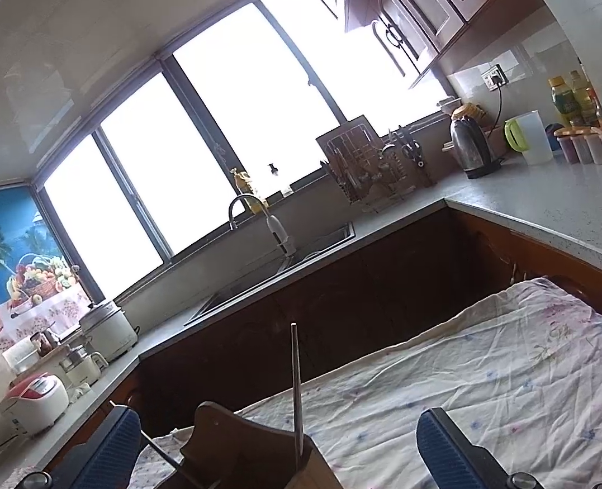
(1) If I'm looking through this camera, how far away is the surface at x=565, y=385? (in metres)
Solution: 0.26 metres
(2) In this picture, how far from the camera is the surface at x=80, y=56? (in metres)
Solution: 1.36 metres
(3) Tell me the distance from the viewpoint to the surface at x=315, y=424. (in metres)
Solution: 0.43 metres
